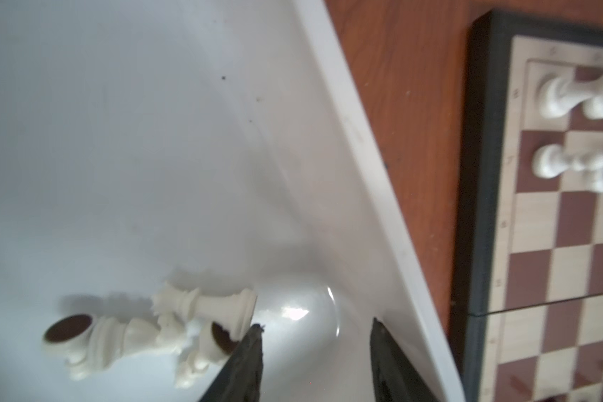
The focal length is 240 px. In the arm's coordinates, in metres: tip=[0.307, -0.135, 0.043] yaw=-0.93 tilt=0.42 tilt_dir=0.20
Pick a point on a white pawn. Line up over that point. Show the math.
White pawn: pixel (551, 162)
Going straight down, the gripper lands at: (304, 298)
Offset right in the picture ≈ 0.128 m
Offset up in the picture ≈ 0.066 m
Picture right, in the arm's axes = (cos(yaw), sin(yaw)) = (cos(-0.93), sin(-0.93)) = (0.598, -0.802)
Picture up, in the arm's axes = (-sin(yaw), cos(yaw)) = (0.802, 0.598)
Move = offset right × picture right + offset up × picture up = 0.128 × (0.598, -0.802) + 0.066 × (0.802, 0.598) = (0.129, -0.063) m
Goal = tip + move = (0.307, -0.135) + (0.129, -0.063) = (0.436, -0.198) m
Length of the move = √(0.129² + (-0.063)²) = 0.144 m
Already lined up (within 0.02 m)? 0.144 ≥ 0.02, so no
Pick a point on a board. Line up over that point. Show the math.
Board: pixel (556, 332)
Going straight down, the gripper lands at: (304, 298)
Offset right in the picture ≈ 0.156 m
Offset up in the picture ≈ -0.032 m
Picture right, in the arm's axes = (cos(yaw), sin(yaw)) = (cos(-0.93), sin(-0.93)) = (0.598, -0.802)
Picture up, in the arm's axes = (-sin(yaw), cos(yaw)) = (0.802, 0.598)
Move = offset right × picture right + offset up × picture up = 0.156 × (0.598, -0.802) + (-0.032) × (0.802, 0.598) = (0.068, -0.144) m
Goal = tip + move = (0.307, -0.135) + (0.068, -0.144) = (0.375, -0.279) m
Length of the move = √(0.068² + (-0.144)²) = 0.159 m
Already lined up (within 0.02 m)? 0.159 ≥ 0.02, so no
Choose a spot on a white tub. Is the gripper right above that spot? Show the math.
White tub: pixel (183, 158)
Going straight down, the gripper lands at: (304, 298)
Offset right in the picture ≈ -0.053 m
Offset up in the picture ≈ 0.067 m
Picture right, in the arm's axes = (cos(yaw), sin(yaw)) = (cos(-0.93), sin(-0.93)) = (0.598, -0.802)
Picture up, in the arm's axes = (-sin(yaw), cos(yaw)) = (0.802, 0.598)
Move = offset right × picture right + offset up × picture up = -0.053 × (0.598, -0.802) + 0.067 × (0.802, 0.598) = (0.022, 0.083) m
Goal = tip + move = (0.307, -0.135) + (0.022, 0.083) = (0.329, -0.052) m
Length of the move = √(0.022² + 0.083²) = 0.086 m
Lined up (within 0.02 m)? 0.086 ≥ 0.02, so no
